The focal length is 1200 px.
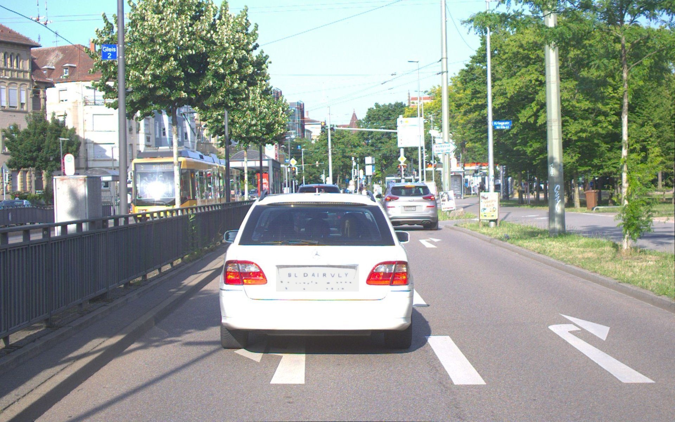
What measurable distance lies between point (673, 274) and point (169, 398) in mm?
11185

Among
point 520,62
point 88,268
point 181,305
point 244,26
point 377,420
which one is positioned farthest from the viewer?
point 520,62

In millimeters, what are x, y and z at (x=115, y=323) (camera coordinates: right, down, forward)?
(-2314, 1212, 12663)

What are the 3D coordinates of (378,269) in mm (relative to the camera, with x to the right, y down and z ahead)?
(366, 522, 10079)

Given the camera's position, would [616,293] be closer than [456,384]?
No

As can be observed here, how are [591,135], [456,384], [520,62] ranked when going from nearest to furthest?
[456,384]
[591,135]
[520,62]

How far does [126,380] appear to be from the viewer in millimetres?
9742

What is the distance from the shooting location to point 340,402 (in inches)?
350

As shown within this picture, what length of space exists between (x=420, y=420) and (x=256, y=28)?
1770 cm

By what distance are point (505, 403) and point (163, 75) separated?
16.8 metres

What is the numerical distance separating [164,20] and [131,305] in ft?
36.8

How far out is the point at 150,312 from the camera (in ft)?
44.8

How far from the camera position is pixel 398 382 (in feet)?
31.9

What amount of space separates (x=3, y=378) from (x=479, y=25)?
48.3 feet

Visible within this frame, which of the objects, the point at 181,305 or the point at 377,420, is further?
the point at 181,305

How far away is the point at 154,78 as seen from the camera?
24.0m

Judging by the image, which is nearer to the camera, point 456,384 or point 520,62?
point 456,384

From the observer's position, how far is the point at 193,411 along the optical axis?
8.47 meters

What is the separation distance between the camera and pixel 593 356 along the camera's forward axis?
1103cm

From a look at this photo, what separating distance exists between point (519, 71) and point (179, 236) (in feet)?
148

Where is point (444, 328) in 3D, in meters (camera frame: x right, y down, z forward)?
(1.21, 1.33, 13.29)

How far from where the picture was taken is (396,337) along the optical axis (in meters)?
10.1

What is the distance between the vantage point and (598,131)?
5455 centimetres
